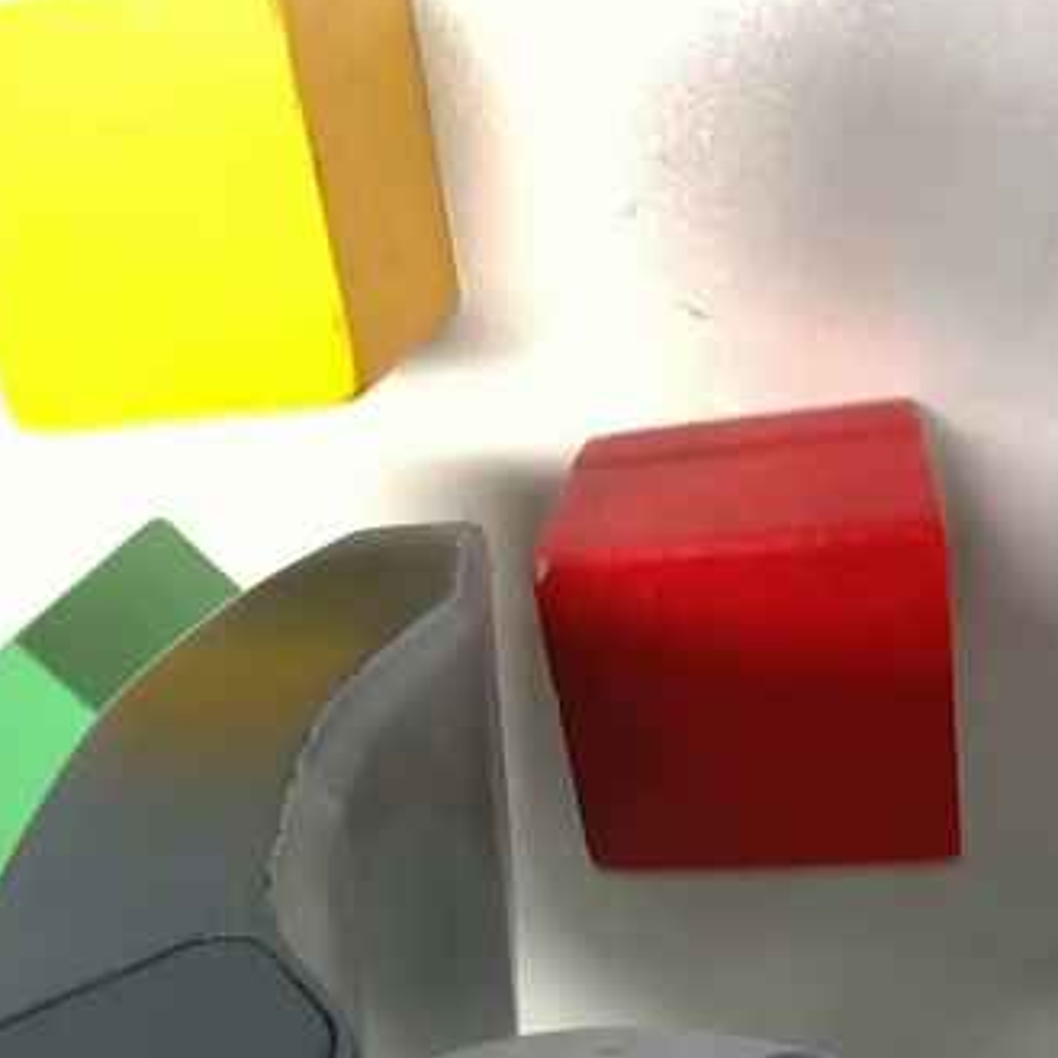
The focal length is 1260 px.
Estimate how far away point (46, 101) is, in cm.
11.5
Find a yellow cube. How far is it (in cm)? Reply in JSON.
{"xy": [184, 168], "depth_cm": 11.5}
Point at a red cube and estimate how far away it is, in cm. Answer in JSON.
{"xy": [734, 570], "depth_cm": 12.3}
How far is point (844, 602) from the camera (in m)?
0.122
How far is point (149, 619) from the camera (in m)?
0.166
